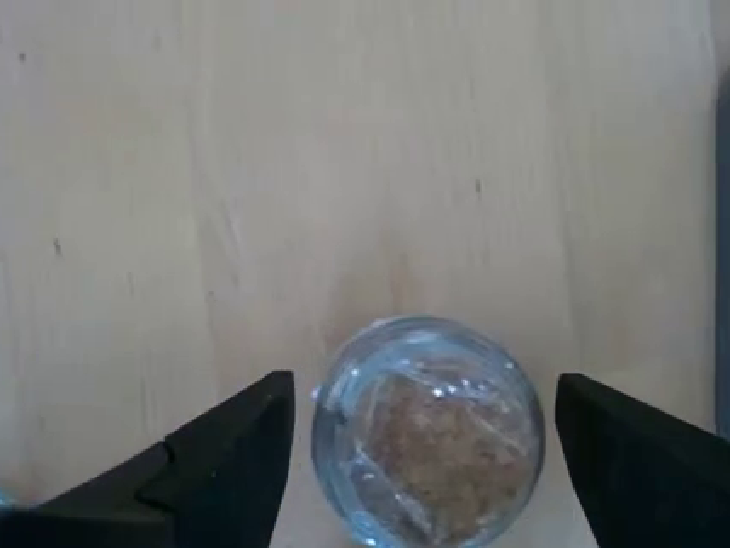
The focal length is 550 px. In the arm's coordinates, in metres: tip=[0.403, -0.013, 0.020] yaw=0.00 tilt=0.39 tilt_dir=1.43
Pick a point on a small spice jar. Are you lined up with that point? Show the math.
Small spice jar: at (429, 426)
Going straight down, the gripper lands at: (432, 397)
Error right in the image ≈ -0.003 m
Error up in the image ≈ -0.002 m
Image right, in the arm's axes = (cos(yaw), sin(yaw)) = (cos(0.00), sin(0.00)) = (1.000, 0.000)
Image up, in the arm's axes = (-sin(yaw), cos(yaw)) = (0.000, 1.000)
Move = error right * image right + error up * image up = -0.003 * (1.000, 0.000) + (-0.002) * (0.000, 1.000) = (-0.003, -0.002) m
Target = tip + move = (0.403, -0.013) + (-0.003, -0.002) = (0.400, -0.015) m
Length of the move = sqrt((-0.003)^2 + (-0.002)^2) = 0.004 m
Lined up (within 0.02 m)? 0.004 < 0.02, so yes
